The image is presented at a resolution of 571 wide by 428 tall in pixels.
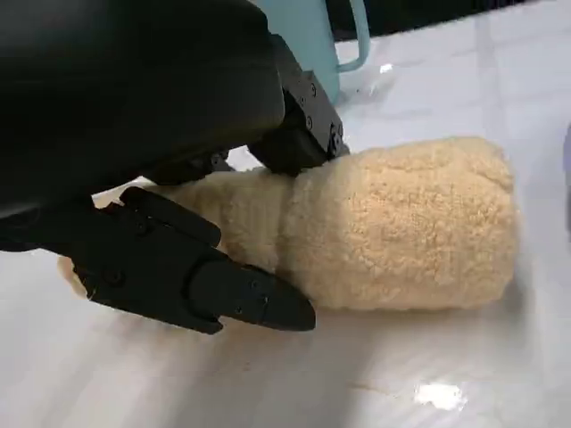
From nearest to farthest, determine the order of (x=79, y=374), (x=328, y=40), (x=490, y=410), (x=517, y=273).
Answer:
(x=490, y=410) → (x=517, y=273) → (x=79, y=374) → (x=328, y=40)

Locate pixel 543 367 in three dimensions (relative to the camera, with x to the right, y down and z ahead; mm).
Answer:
(78, 47, 107)

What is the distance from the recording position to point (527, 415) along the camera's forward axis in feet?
0.329

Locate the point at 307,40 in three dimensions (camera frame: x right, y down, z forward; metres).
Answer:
(0.012, -0.128, 0.255)

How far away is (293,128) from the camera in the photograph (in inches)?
4.50

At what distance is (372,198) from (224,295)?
2.19 inches

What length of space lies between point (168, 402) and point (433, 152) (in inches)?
5.76

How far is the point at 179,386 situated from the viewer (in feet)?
0.504

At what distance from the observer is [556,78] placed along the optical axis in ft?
0.704

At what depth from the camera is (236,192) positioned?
131mm

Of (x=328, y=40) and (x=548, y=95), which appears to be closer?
(x=548, y=95)

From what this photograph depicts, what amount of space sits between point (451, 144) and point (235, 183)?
7.7 centimetres

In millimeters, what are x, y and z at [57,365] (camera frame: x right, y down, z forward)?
(-130, 84, 195)

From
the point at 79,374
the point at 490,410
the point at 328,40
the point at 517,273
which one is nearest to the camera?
the point at 490,410

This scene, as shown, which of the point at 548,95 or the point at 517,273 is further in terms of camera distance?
the point at 548,95

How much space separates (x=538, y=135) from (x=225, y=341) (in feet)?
0.632

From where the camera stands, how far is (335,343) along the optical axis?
0.141m

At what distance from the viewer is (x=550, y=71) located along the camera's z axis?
22.2 cm

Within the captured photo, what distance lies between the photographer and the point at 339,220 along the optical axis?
0.117 metres

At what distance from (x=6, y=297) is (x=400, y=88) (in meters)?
0.359

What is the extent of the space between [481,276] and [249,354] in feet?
0.323

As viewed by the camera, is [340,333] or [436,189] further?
[340,333]

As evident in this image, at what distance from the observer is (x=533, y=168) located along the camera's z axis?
16.9 cm
